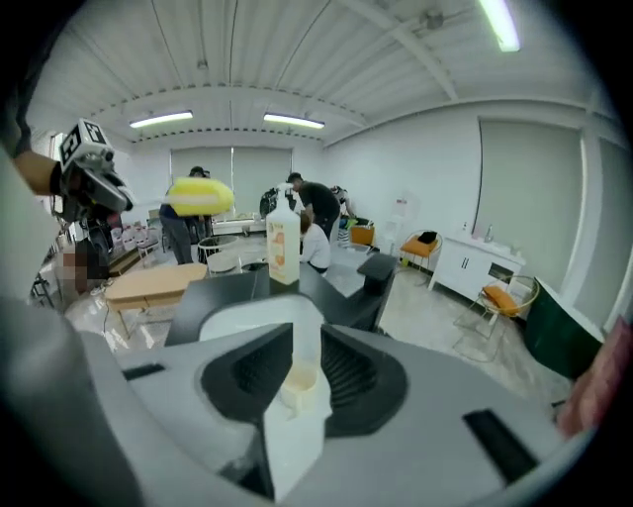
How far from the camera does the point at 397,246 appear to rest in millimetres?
2519

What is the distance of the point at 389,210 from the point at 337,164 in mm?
2046

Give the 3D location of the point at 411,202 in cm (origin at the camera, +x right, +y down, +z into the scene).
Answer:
(178.7, -88.1, 222.2)

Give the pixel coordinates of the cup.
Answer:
(301, 383)

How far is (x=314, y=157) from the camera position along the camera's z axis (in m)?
3.975

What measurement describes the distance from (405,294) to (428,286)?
470 millimetres

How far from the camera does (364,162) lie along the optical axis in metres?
2.931

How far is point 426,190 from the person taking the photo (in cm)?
195.3

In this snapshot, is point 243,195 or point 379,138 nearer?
point 379,138

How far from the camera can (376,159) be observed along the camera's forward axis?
2.656 meters

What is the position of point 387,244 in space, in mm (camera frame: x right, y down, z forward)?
(1393, -160, 2481)

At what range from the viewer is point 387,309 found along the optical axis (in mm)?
1440

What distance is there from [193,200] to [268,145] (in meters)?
4.397

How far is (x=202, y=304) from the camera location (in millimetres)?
355

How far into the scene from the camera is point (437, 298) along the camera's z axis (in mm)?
1509

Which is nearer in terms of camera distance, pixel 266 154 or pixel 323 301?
pixel 323 301

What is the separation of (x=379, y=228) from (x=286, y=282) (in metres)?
3.008

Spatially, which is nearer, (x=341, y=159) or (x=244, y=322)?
(x=244, y=322)
